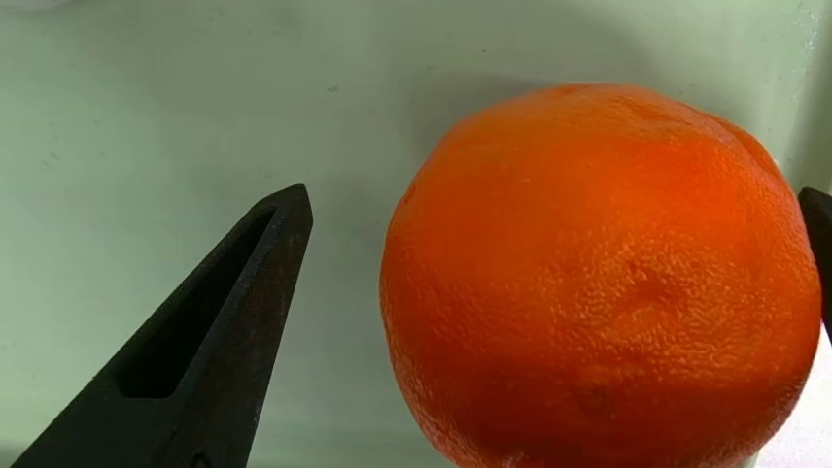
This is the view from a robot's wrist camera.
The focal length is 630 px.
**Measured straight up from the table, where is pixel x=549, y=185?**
6.4 centimetres

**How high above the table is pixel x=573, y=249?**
6.9 centimetres

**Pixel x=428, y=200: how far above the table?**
5.7 centimetres

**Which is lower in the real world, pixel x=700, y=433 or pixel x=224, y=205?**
pixel x=224, y=205

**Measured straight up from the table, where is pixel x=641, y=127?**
5.7 centimetres

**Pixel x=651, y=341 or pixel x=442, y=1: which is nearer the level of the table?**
pixel x=442, y=1

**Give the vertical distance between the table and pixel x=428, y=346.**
6.7 centimetres

